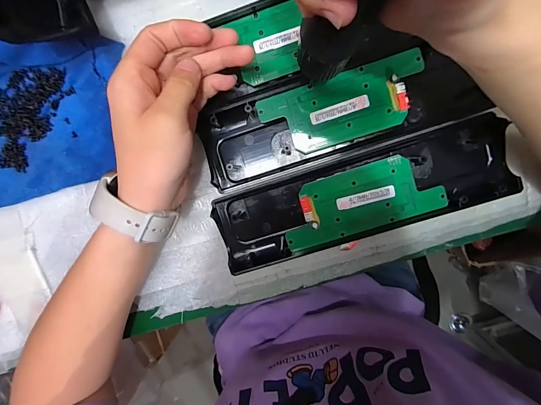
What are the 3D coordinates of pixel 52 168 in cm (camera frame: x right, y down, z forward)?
(-20.2, -3.1, 28.9)

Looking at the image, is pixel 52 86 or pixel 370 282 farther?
pixel 370 282

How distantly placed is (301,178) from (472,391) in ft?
0.63

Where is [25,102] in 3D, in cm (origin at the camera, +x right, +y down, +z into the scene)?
(-22.2, -9.1, 28.2)

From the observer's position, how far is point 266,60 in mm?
259

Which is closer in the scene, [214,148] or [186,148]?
[186,148]

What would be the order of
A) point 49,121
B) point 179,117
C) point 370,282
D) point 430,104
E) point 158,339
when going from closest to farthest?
point 179,117 < point 430,104 < point 49,121 < point 370,282 < point 158,339

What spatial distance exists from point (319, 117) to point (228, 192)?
0.10 meters

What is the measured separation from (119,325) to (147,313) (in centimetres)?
3.8

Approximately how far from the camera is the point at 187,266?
0.29m

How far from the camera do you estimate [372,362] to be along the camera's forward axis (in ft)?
0.83

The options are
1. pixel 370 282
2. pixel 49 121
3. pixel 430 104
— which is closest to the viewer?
pixel 430 104

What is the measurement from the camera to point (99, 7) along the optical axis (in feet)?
0.90

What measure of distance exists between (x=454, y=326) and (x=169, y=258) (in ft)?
3.71

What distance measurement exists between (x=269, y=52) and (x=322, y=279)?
0.675ft

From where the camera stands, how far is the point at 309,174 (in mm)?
271

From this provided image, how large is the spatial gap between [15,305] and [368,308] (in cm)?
37.7

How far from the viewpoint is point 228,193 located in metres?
0.28

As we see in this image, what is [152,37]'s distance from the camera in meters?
0.20

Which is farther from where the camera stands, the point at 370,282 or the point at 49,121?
the point at 370,282

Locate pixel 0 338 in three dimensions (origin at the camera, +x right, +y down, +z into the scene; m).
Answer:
(-0.273, 0.138, 0.315)

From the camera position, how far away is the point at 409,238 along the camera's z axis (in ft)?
0.91

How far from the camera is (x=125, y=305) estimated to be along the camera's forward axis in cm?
26.1
